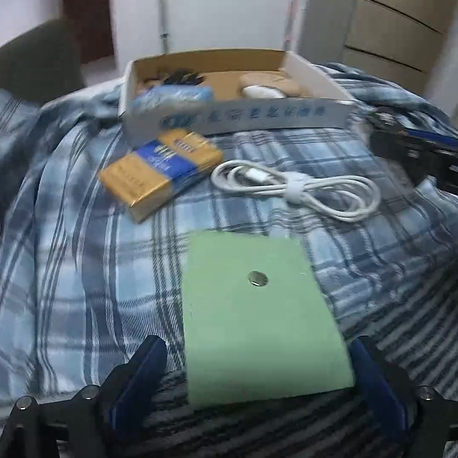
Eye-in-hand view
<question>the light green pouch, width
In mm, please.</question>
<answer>67</answer>
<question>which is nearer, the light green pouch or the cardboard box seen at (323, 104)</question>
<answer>light green pouch</answer>
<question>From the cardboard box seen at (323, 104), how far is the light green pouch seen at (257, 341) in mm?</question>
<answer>245</answer>
